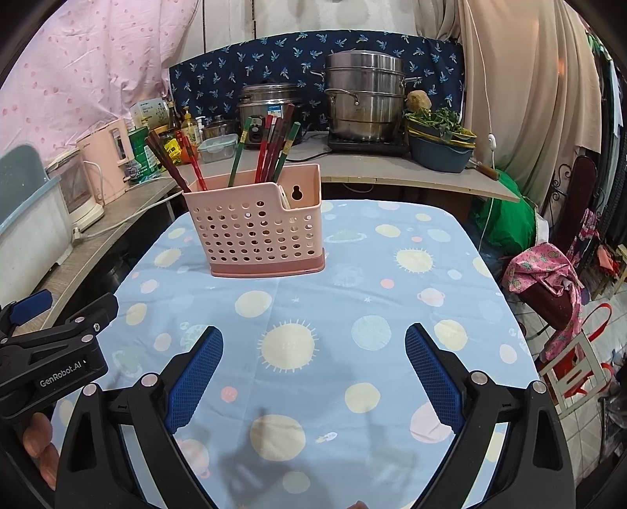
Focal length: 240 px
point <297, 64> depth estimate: 0.809 m
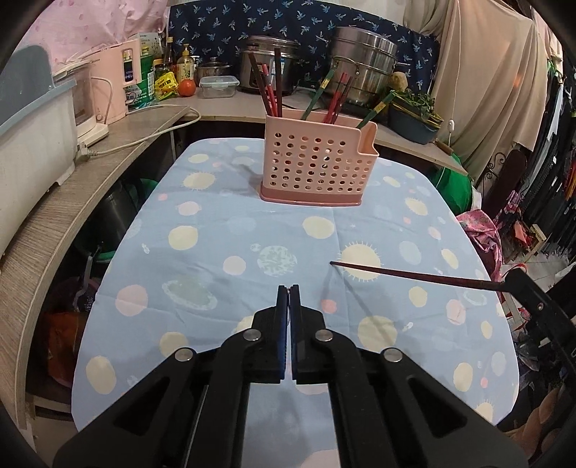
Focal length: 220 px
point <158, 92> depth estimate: 0.651 m
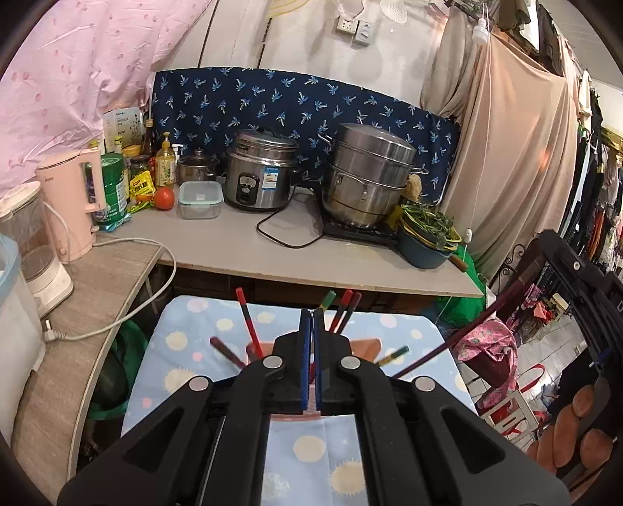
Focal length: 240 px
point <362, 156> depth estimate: 0.656 m
